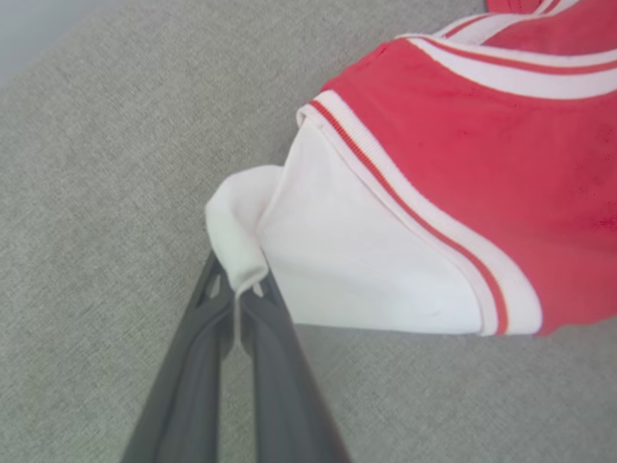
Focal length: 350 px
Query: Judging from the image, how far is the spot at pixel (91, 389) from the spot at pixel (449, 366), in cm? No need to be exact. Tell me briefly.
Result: Somewhere around 16 cm.
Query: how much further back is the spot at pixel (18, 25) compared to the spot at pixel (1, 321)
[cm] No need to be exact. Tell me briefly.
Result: 14 cm farther.
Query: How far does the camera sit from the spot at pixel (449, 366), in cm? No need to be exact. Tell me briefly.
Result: Around 17 cm.
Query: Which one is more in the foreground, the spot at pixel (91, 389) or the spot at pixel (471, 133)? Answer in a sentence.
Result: The spot at pixel (91, 389) is closest.
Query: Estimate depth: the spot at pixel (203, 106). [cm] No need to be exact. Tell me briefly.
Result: Approximately 18 cm.
